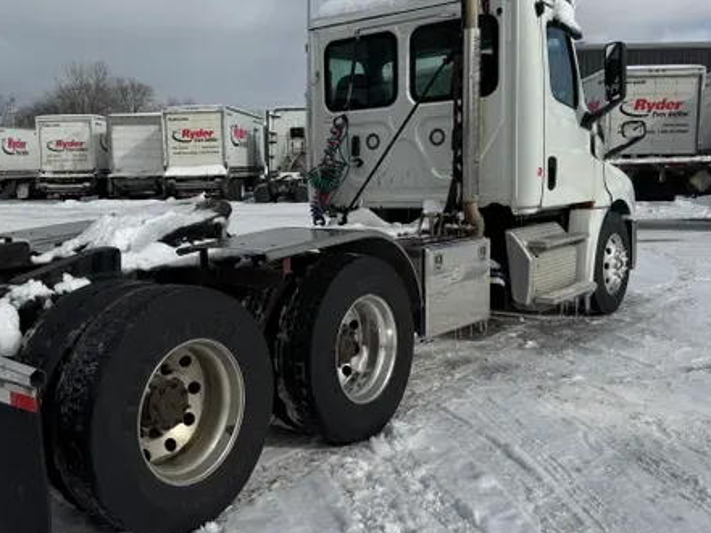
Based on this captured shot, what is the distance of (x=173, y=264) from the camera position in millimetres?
3730

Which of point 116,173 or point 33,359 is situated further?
point 116,173

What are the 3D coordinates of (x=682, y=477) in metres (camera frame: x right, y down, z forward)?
(1.55, 1.00, 3.82)

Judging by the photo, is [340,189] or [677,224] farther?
[677,224]

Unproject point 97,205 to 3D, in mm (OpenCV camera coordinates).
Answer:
(-9915, -2357, 28489)

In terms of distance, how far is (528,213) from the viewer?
633cm

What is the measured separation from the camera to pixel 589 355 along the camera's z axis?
20.5 feet

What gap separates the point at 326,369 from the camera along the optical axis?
12.7 feet

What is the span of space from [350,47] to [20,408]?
4.83 m

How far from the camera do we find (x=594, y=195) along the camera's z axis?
7394mm

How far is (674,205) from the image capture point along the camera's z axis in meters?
23.4

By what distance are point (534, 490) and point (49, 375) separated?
2242mm

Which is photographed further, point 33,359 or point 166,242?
point 166,242

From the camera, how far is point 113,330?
2.75 metres

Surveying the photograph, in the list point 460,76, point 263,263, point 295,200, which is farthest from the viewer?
point 295,200

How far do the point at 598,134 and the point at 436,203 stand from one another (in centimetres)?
233

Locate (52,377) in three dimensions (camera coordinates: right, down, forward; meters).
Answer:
(-1.11, 0.41, 2.70)

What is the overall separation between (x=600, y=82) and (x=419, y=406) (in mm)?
4115

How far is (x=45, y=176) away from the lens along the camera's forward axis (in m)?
33.6

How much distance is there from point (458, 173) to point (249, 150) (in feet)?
92.0

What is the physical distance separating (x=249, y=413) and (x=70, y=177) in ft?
108

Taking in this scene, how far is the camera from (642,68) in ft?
66.2

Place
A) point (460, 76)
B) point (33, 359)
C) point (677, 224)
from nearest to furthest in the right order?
point (33, 359), point (460, 76), point (677, 224)
